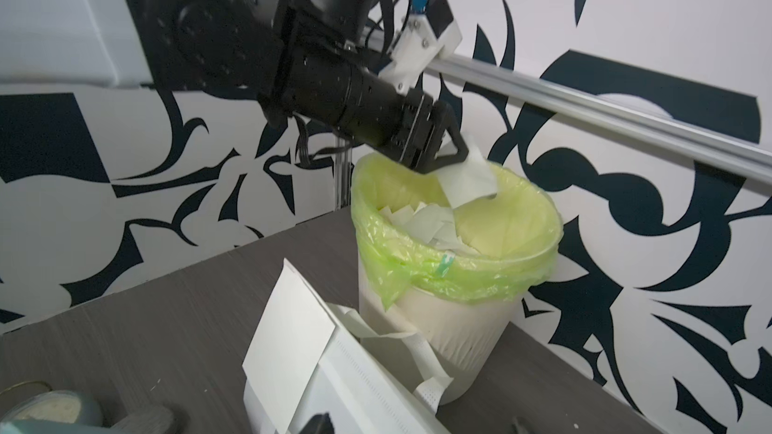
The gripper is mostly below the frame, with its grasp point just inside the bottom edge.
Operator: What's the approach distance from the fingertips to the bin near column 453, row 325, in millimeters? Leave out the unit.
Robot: 216
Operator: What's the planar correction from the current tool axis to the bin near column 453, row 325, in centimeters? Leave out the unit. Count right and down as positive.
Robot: [2.6, 13.9]
